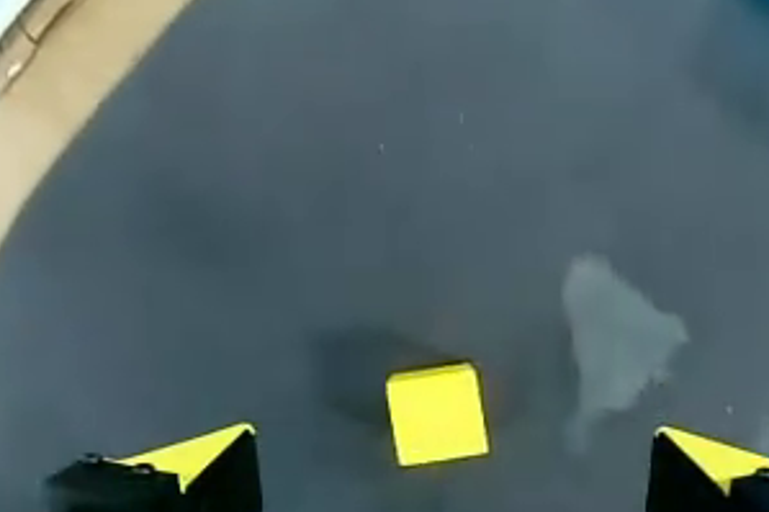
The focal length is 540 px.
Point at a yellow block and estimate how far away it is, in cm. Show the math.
Pixel: (435, 405)
Opposite edges: (391, 422), (480, 407)
Size in pixels = sqrt((480 - 391)^2 + (422 - 407)^2) = 90 px
Actual size: about 3.0 cm
Distance from the camera = focal length * actual size / size in pixels = 540 * 3.0 / 90 = 18.0 cm
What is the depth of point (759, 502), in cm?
6.7
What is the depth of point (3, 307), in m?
0.205
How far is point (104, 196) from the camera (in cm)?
21.5
